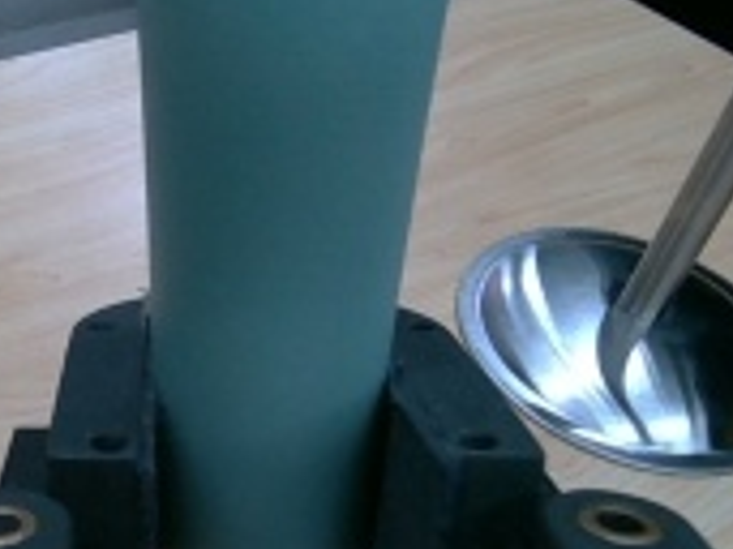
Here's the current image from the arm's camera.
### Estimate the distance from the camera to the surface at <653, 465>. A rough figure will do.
39 centimeters

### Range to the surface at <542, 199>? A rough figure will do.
51 centimeters

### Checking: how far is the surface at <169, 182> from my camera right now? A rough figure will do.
7 centimeters

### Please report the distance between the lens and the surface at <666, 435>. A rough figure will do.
40 centimeters

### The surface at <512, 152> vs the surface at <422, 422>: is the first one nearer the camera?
no

